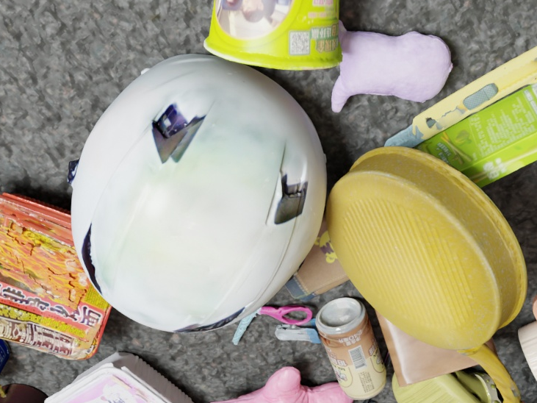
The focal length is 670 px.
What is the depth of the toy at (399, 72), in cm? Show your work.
Edges: (339, 66), (453, 66)
Actual size ≈ 9.9 cm
Size in the image = 453 - 339 = 114 px
Depth = focal length * actual size / size in the image = 670 * 9.9 / 114 = 58.2 cm
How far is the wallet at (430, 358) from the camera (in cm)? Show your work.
Edges: (376, 313), (478, 364)
Actual size ≈ 12.6 cm
Size in the image = sqrt((478 - 376)^2 + (364 - 313)^2) = 114 px
Depth = focal length * actual size / size in the image = 670 * 12.6 / 114 = 74.1 cm
